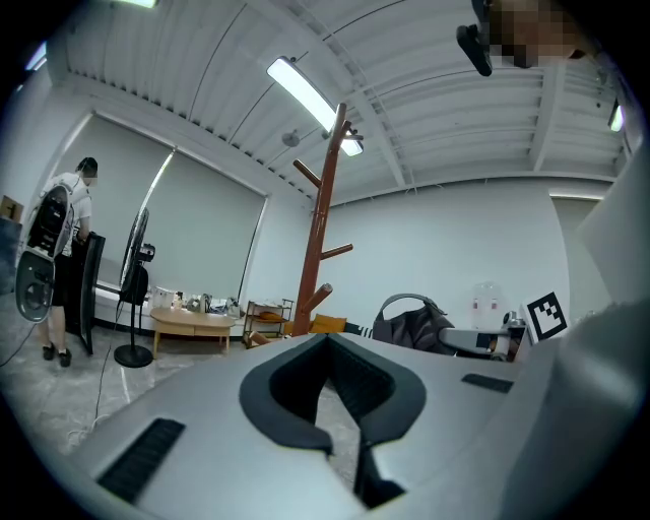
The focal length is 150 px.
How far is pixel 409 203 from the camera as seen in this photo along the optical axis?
6.554 feet

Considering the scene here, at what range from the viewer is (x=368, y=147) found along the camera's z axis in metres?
1.674

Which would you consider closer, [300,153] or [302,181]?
[300,153]

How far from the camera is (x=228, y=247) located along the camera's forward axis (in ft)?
7.071

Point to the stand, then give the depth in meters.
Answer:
(319,234), 0.326 meters

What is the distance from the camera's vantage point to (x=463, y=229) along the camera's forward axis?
1461 millimetres

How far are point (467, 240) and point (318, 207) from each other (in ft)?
6.550

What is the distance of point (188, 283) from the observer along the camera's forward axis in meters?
1.726

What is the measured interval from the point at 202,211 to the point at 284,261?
1.575 metres

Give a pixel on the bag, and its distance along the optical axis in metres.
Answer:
[411, 324], 0.242 metres

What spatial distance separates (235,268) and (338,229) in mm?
1889

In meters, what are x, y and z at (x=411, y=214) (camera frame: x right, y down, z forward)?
(1.213, -0.634, 1.942)

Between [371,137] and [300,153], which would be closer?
[371,137]

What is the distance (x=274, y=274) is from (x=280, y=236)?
70.0 cm

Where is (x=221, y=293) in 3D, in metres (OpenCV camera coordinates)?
(-1.605, 0.516, 2.086)

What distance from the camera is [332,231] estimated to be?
2801mm

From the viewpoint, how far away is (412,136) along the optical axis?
134.3cm

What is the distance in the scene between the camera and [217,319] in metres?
1.622

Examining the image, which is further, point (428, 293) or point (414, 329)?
point (428, 293)
